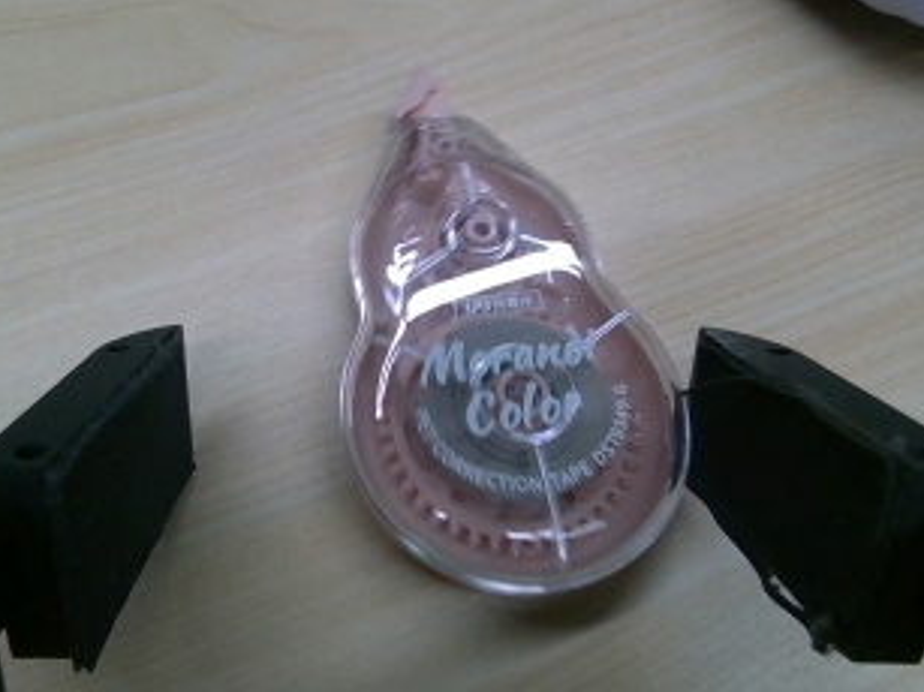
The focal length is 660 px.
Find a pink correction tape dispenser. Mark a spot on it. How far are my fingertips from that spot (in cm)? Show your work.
Where the fingertips would meet: pixel (438, 374), depth ≈ 11.4 cm
Pink correction tape dispenser: pixel (516, 419), depth ≈ 9.8 cm
Forward = object depth - fingertip depth = 9.8 - 11.4 = -1.6 cm
Right of the fingertips ≈ 1.1 cm
Down from the fingertips ≈ 0.6 cm
Distance = √(forward² + right² + down²) = √((-1.6)² + 1.1² + 0.6²) = 2.0 cm
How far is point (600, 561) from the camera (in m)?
0.094
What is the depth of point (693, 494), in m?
0.099
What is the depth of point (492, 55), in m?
0.149
